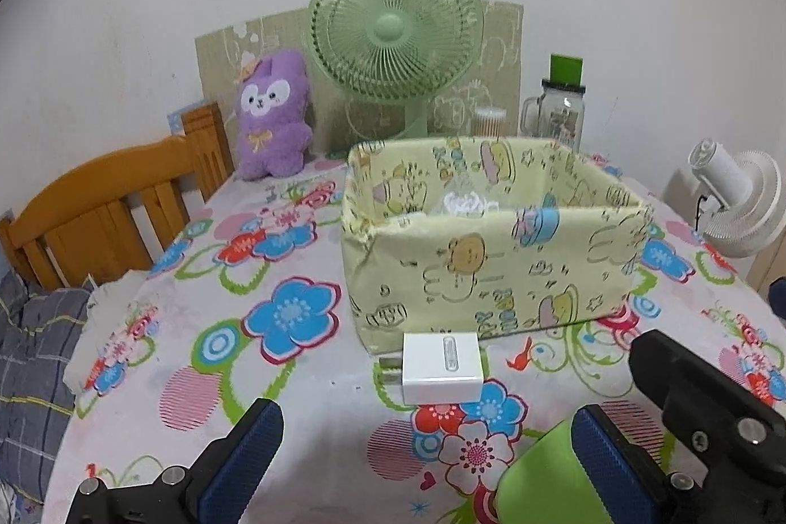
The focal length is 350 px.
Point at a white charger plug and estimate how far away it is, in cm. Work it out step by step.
Location: (438, 368)
Opposite edges: (431, 333), (431, 404)
Size in the image = 404 - 333 = 71 px
Physical size ≈ 4.2 cm
Depth = focal length * physical size / size in the image = 350 * 4.2 / 71 = 20.7 cm
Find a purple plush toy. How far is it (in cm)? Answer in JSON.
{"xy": [274, 134], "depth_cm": 46.2}
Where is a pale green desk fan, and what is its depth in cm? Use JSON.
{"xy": [397, 19], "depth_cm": 29.1}
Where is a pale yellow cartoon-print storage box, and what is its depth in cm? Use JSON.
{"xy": [555, 247], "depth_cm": 19.0}
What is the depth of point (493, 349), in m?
0.23
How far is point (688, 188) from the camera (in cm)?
70.8
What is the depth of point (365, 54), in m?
0.33
